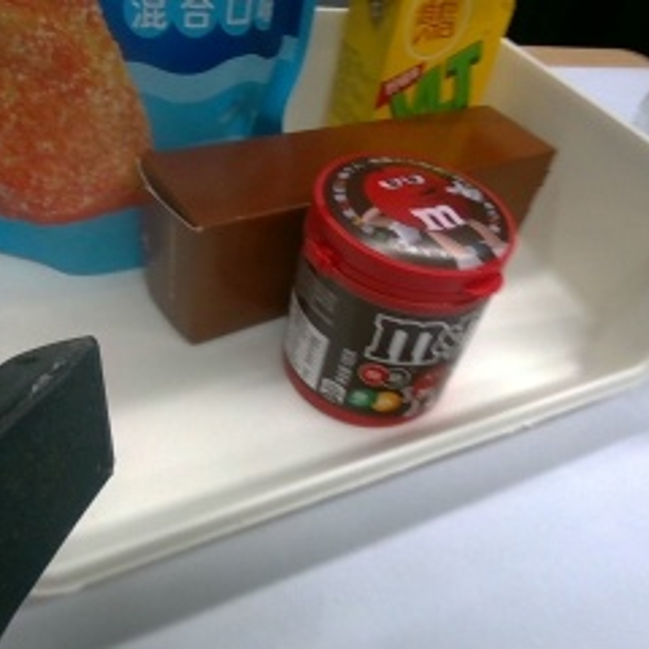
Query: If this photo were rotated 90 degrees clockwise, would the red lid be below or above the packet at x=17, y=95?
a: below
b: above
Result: a: below
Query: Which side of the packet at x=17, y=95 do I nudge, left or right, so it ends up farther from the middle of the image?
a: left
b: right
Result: b: right
